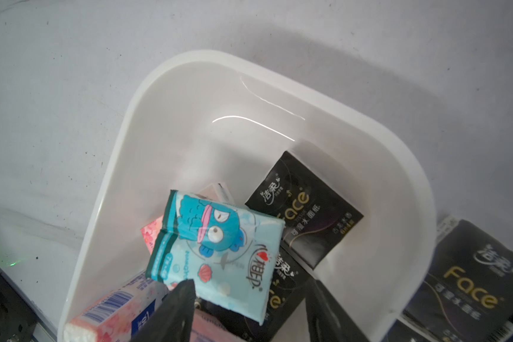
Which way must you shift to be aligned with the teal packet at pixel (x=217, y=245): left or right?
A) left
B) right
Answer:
A) left
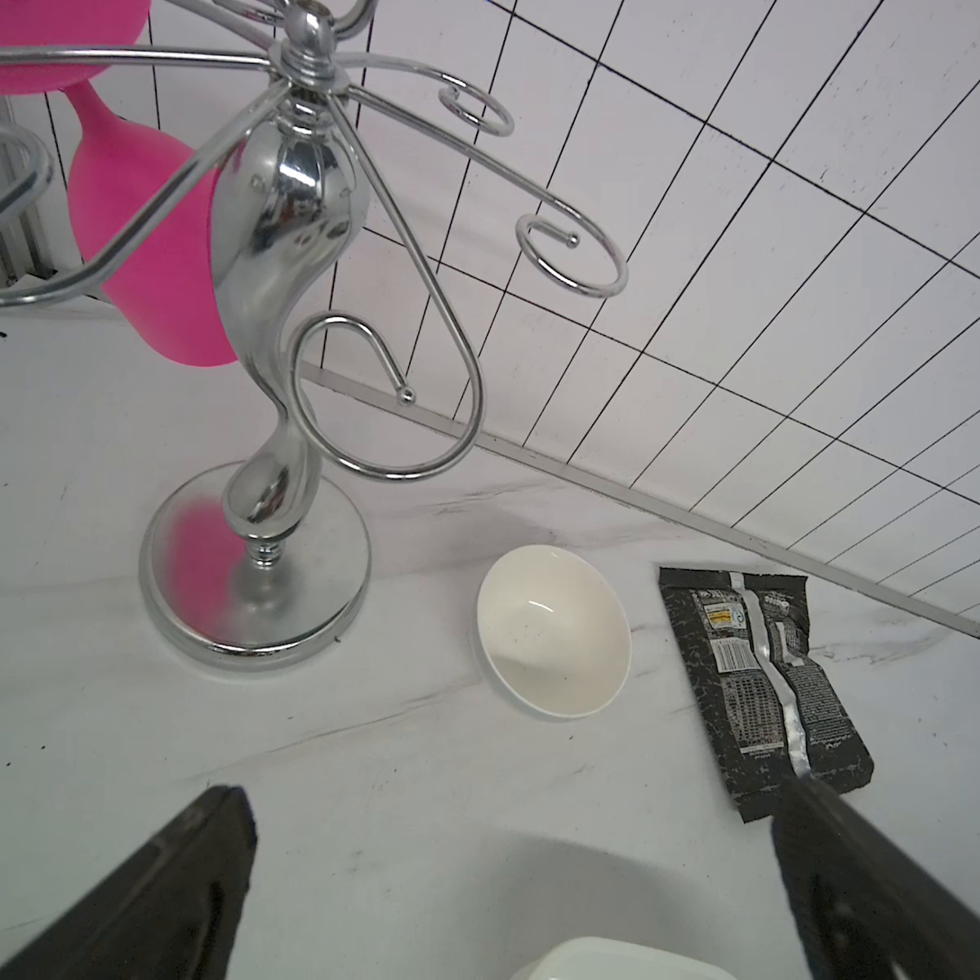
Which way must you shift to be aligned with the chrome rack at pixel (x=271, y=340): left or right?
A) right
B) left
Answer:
B) left
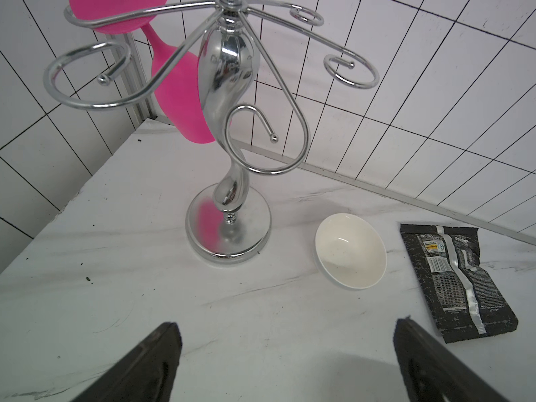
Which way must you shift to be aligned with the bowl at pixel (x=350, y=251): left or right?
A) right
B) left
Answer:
A) right
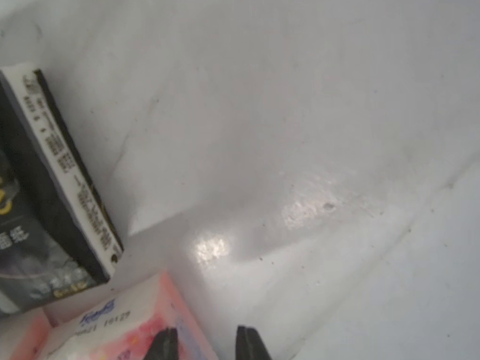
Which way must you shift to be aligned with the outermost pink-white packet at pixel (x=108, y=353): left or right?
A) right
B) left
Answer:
B) left
